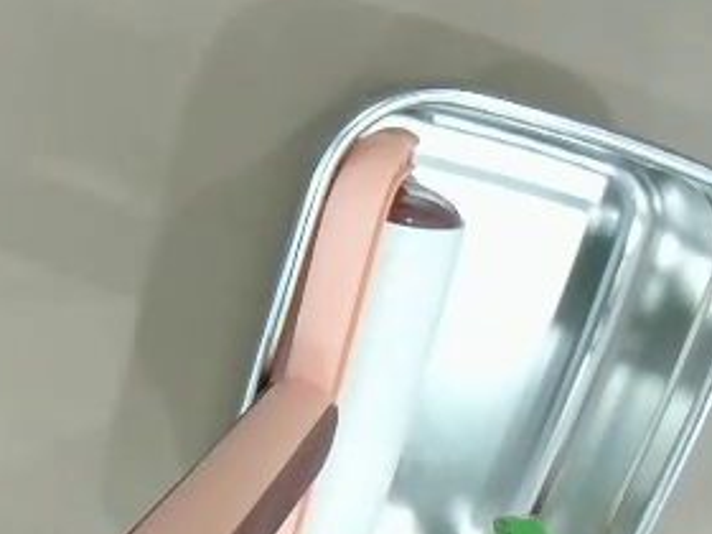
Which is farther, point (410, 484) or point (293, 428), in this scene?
point (410, 484)

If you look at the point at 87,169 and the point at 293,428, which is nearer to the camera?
the point at 293,428

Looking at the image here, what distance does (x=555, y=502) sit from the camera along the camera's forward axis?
0.301 meters

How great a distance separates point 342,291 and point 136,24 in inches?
3.64

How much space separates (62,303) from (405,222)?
10.5 cm

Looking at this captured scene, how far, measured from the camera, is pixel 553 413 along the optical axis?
300 mm

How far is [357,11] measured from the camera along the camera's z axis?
0.249 metres

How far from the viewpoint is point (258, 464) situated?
18.6 centimetres

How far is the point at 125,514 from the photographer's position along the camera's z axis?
11.32 inches

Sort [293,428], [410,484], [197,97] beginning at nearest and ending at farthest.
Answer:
[293,428] < [197,97] < [410,484]

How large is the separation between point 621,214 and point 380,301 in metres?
0.098

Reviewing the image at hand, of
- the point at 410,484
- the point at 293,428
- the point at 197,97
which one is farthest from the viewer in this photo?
the point at 410,484

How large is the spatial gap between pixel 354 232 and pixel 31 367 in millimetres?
116

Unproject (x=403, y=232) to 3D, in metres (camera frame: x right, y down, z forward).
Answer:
(0.011, -0.008, 0.222)

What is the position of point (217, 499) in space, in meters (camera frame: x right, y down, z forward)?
(-0.026, 0.045, 0.173)

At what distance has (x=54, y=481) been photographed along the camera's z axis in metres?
0.278

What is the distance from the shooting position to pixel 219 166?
0.256 metres

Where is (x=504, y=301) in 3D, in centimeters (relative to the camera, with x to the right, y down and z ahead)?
(4.7, 1.0, 28.6)

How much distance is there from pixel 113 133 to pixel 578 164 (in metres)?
0.136

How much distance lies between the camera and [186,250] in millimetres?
262

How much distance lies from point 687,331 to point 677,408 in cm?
2.2

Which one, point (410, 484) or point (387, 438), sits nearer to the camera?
point (387, 438)

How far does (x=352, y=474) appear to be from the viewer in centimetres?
24.1
